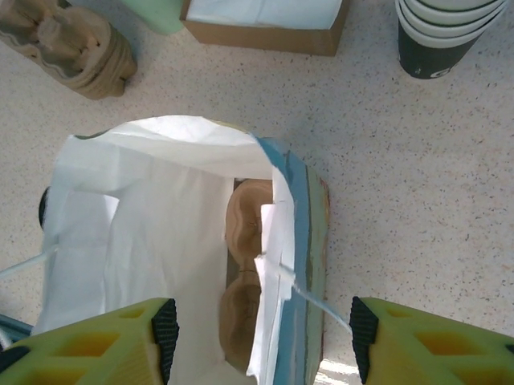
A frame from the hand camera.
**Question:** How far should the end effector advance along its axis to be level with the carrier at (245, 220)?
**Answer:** about 24.7 cm

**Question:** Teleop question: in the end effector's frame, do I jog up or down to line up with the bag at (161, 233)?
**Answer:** down

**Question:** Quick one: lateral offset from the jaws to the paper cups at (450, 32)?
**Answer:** right 15.6 cm

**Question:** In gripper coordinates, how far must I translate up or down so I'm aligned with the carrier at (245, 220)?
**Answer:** down 11.6 cm

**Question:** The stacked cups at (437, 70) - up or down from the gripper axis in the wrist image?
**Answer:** up

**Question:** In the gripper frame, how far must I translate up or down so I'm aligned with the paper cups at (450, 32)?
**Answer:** up 8.0 cm

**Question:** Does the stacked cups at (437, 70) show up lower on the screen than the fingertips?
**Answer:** no

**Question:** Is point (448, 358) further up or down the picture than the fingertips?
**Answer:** down

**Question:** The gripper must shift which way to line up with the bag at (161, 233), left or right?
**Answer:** left

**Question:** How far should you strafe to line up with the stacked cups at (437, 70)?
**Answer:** right 18.8 cm

